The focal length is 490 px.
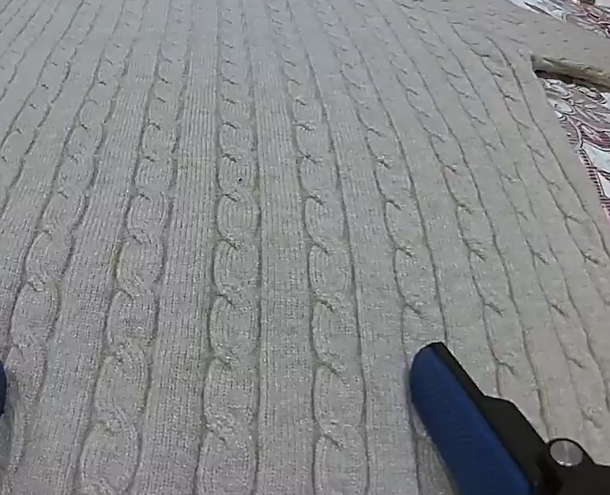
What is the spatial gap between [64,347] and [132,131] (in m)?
0.087

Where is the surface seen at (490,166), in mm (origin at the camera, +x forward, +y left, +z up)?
(174, -71, 29)

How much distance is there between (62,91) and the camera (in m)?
0.172

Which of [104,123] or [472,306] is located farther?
[104,123]

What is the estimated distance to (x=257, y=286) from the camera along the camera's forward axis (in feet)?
0.409

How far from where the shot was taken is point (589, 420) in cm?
11.1

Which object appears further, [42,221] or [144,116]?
[144,116]

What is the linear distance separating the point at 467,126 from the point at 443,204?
0.054 m

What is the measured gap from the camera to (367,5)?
0.895 ft

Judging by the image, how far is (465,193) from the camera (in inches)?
6.38

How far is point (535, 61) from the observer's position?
26.1 cm

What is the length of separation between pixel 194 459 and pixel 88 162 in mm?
102

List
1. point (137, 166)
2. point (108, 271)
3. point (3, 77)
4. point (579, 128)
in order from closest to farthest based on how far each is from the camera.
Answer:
point (108, 271) < point (137, 166) < point (3, 77) < point (579, 128)

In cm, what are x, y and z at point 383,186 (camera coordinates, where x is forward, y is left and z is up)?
(15.8, -2.6, 1.9)

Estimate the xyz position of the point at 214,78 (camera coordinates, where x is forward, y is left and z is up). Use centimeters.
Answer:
(19.0, 3.6, 7.0)

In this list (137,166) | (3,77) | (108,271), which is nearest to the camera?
(108,271)

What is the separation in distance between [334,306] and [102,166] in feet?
0.283

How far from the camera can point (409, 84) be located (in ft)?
0.681

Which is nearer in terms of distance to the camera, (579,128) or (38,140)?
(38,140)

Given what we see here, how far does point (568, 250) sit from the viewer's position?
15.1 centimetres

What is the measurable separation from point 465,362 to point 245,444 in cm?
5.9

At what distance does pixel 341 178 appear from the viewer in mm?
157
